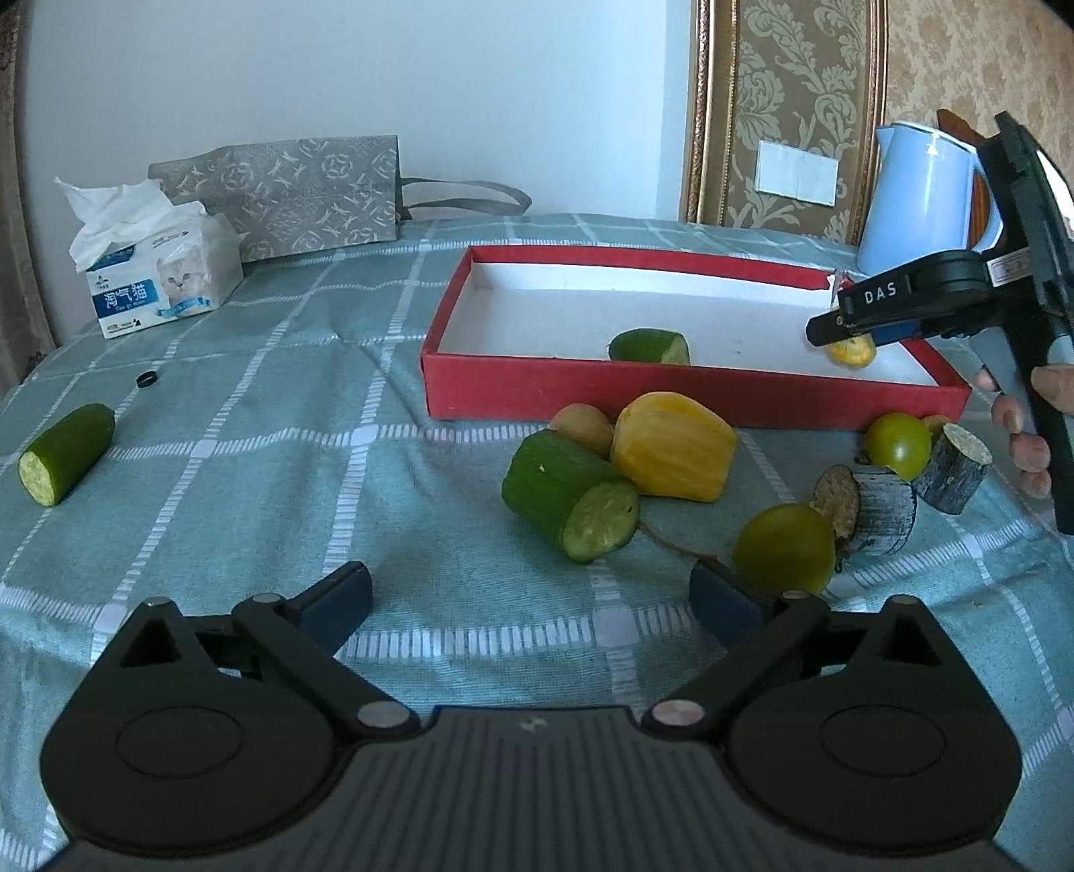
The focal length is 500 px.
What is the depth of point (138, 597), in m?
0.139
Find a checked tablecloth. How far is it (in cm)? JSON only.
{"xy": [301, 416], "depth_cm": 23.4}
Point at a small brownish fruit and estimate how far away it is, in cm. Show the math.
Position in the image: (583, 426)
Endpoints: (559, 410), (612, 440)
Span in the image = √((612 − 559)² + (440 − 410)²) = 61 px
Actual span ≈ 2.4 cm
Distance = focal length × actual span / span in the image = 500 × 2.4 / 61 = 19.7 cm
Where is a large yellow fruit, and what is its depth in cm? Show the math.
Position in the image: (671, 447)
Endpoints: (658, 496), (687, 397)
Span in the image = √((687 − 658)² + (496 − 397)²) = 103 px
Actual span ≈ 4.0 cm
Distance = focal length × actual span / span in the image = 500 × 4.0 / 103 = 19.4 cm
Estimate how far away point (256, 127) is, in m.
0.601
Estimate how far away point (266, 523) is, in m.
0.176
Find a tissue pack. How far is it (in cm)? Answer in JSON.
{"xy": [156, 269], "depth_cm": 31.6}
